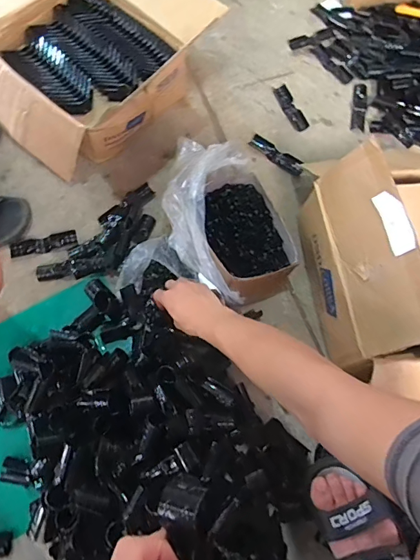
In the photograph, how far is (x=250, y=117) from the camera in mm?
905

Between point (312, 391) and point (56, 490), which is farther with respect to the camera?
point (56, 490)

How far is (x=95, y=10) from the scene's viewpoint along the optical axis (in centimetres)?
82.7

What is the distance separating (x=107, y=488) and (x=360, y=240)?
20.00 inches

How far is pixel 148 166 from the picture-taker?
33.59 inches

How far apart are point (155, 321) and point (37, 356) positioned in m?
0.206

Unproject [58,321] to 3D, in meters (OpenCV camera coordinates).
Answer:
(-0.274, 0.072, 0.742)

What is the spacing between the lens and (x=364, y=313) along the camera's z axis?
657 millimetres

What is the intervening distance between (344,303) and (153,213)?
392mm

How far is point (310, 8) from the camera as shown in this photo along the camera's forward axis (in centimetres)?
103.9

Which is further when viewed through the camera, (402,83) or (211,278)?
(402,83)

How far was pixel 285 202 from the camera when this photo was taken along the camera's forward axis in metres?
0.884

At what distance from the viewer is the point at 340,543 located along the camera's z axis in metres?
0.635

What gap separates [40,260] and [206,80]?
0.568 m

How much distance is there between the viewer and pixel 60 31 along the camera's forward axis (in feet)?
2.621

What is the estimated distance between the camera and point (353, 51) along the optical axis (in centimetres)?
98.9

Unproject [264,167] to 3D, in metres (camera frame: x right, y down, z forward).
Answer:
(0.115, -0.245, 0.891)

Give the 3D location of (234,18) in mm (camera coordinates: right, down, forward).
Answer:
(61, -655, 990)

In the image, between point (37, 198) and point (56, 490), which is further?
point (37, 198)

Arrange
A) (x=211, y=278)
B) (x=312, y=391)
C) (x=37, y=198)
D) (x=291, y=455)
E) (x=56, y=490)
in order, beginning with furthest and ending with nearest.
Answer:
1. (x=37, y=198)
2. (x=211, y=278)
3. (x=291, y=455)
4. (x=56, y=490)
5. (x=312, y=391)

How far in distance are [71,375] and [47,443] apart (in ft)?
0.357

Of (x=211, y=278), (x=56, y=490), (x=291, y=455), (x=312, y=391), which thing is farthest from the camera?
(x=211, y=278)

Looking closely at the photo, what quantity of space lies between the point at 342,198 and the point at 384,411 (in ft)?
1.255
